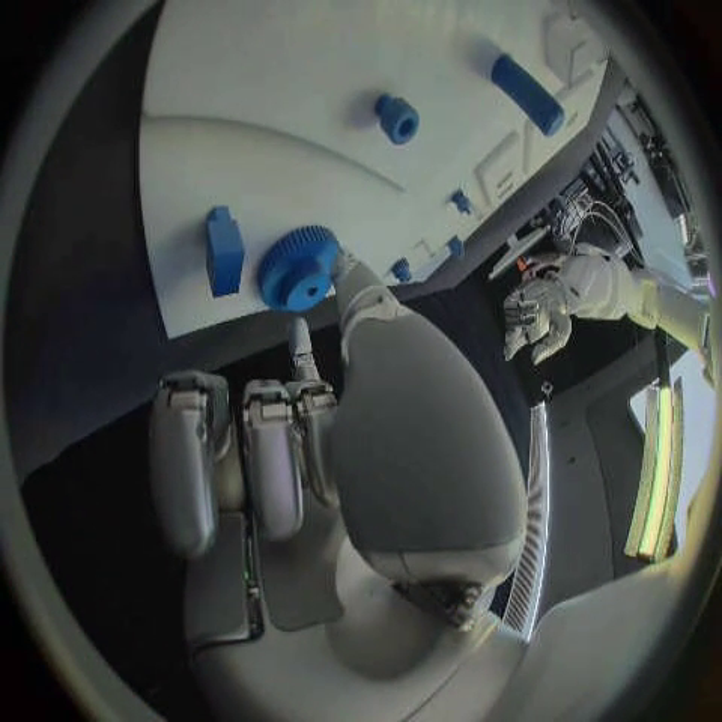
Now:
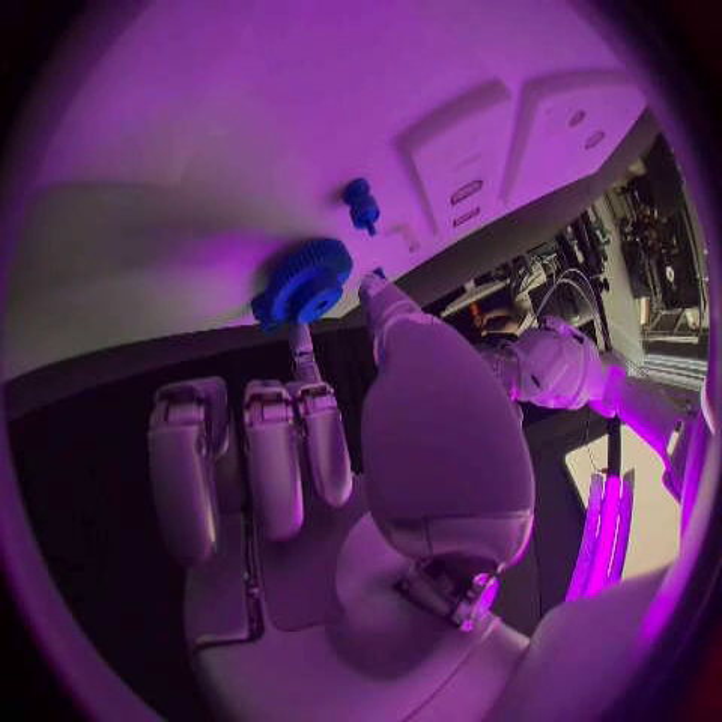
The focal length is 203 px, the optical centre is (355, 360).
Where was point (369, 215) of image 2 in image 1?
[467, 206]
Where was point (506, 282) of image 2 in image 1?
[546, 228]
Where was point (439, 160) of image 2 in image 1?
[492, 173]
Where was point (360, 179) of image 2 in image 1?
[459, 189]
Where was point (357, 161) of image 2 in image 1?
[460, 183]
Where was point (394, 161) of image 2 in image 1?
[473, 178]
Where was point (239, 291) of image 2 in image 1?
[392, 257]
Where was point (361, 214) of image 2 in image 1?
[464, 206]
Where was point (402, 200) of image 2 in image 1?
[473, 194]
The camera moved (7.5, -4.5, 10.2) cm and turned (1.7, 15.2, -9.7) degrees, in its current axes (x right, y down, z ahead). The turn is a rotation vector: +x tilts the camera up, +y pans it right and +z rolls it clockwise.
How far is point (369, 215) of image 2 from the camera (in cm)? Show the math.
Match in image 1: (467, 206)
Lens distortion: too large to triangulate
Estimated depth: about 8.5 cm
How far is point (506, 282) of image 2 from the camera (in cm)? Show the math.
Match in image 1: (546, 228)
Lens distortion: too large to triangulate
Estimated depth: about 113.8 cm
